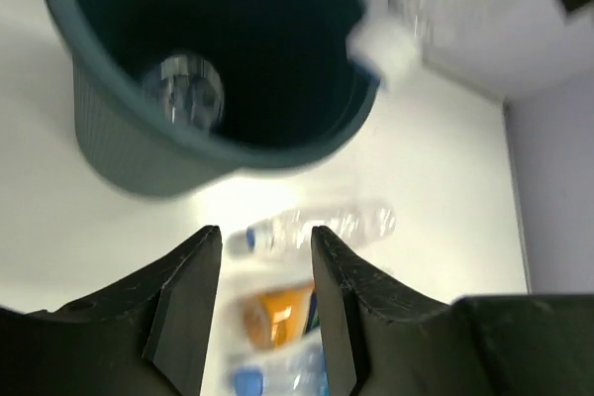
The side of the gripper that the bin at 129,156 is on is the left.
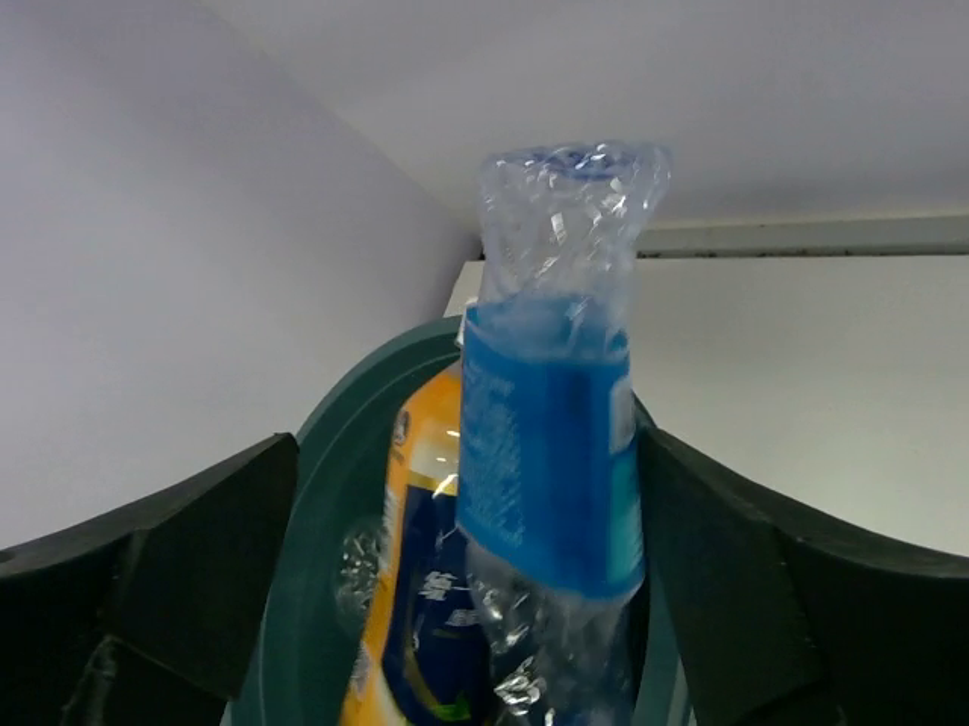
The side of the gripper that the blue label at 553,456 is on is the right.
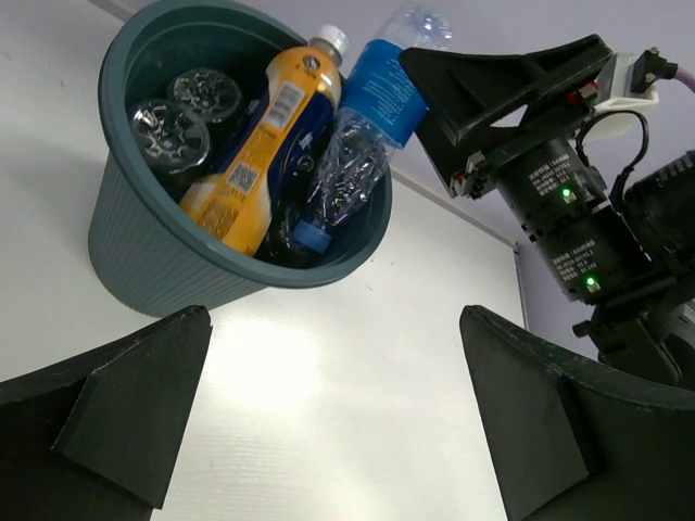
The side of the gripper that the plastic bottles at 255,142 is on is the left.
